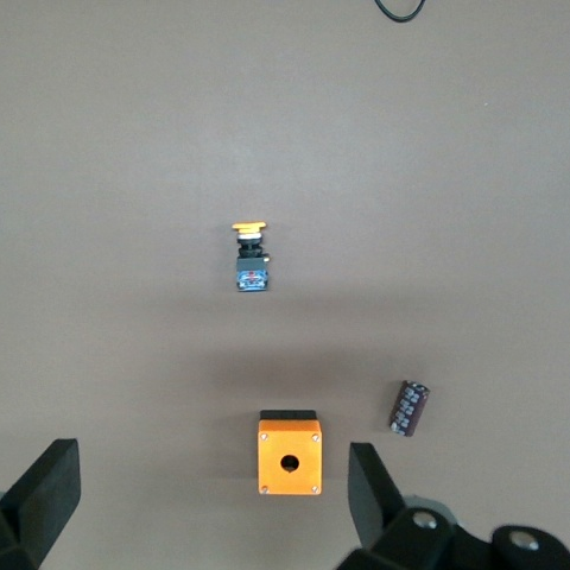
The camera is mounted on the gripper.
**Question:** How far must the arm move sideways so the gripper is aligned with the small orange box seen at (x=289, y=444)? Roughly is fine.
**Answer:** 6 centimeters right

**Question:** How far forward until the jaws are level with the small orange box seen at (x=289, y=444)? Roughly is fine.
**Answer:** 34 centimeters

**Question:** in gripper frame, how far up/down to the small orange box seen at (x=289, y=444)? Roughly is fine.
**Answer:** 16 centimeters down

